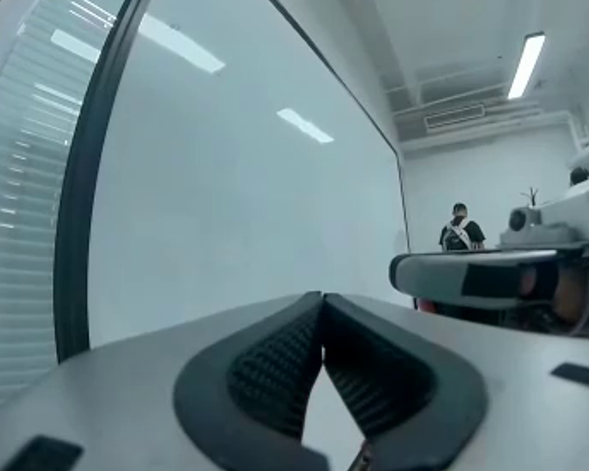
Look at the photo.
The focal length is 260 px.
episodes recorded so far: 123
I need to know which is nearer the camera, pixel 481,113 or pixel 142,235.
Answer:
Pixel 142,235
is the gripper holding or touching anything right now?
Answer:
it doesn't look like it's holding anything.
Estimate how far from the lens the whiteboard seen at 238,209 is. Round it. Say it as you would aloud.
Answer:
One foot
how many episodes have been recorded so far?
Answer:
123 episodes have been recorded so far.
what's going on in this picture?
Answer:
a black-fingered gripper is in the foreground of a bright white room, with a big glossy white panel on the left and a person in dark clothes wearing a light strap or bag in the background.
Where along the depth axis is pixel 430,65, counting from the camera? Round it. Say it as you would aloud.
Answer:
Eight feet
